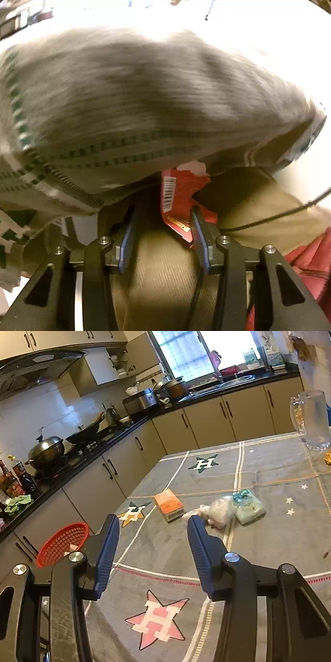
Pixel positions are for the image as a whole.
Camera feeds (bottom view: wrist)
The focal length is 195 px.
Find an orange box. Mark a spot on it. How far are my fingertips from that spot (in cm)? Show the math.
Where the fingertips would meet: pixel (153, 522), depth ~ 12.9 cm
Orange box: pixel (168, 505), depth ~ 45.4 cm
Forward = object depth - fingertip depth = 45.4 - 12.9 = 32.5 cm
Right of the fingertips ~ 3.6 cm
Down from the fingertips ~ 5.0 cm
Straight-line distance = sqrt(forward**2 + right**2 + down**2) = sqrt(32.5**2 + 3.6**2 + 5.0**2) = 33.1 cm
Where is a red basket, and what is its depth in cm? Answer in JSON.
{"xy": [62, 543], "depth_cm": 59.3}
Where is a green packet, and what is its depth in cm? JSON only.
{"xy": [248, 507], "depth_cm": 32.7}
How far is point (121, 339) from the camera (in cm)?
192.1
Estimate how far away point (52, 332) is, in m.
1.176
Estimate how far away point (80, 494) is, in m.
1.136
